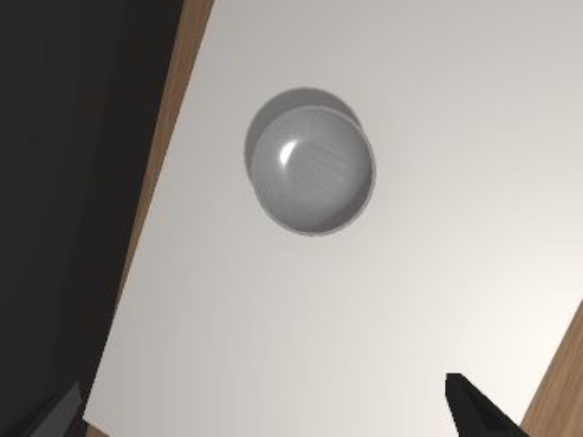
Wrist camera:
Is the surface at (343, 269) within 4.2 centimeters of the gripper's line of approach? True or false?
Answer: False
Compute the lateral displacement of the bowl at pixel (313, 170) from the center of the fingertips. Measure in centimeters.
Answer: 2 to the right
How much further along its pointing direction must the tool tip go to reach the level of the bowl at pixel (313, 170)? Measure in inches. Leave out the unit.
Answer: 12
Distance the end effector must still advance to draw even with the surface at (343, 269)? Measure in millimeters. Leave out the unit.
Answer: 271
